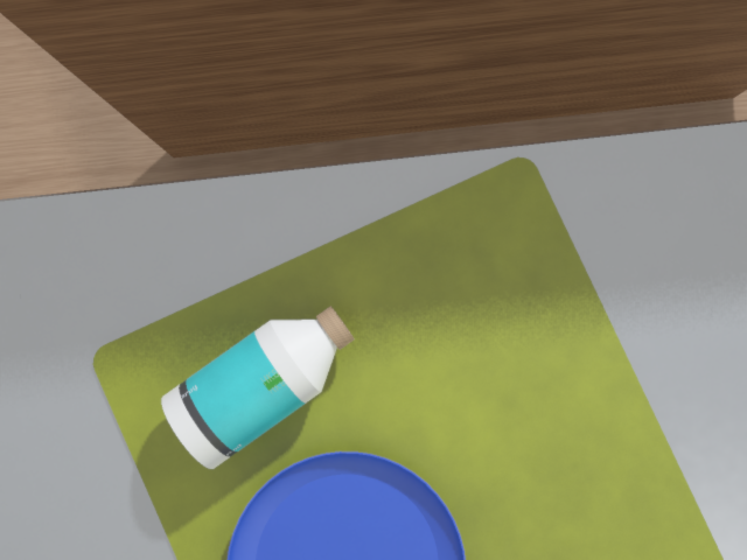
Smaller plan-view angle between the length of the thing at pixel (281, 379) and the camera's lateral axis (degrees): 35
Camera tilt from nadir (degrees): 3
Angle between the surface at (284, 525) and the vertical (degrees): 90
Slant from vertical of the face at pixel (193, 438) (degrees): 79
